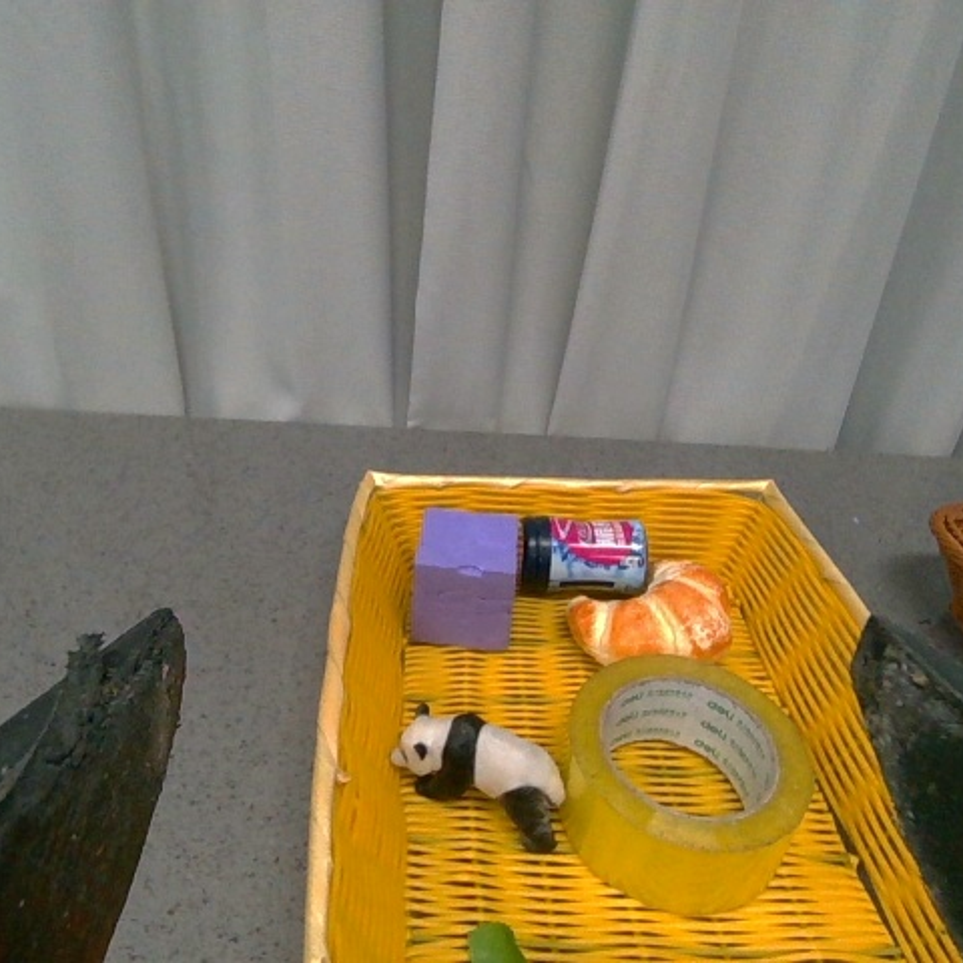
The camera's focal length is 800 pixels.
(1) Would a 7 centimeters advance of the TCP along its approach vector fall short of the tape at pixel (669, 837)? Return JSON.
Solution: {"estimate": true}
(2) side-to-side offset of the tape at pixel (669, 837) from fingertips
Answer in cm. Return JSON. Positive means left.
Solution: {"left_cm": -8.5}
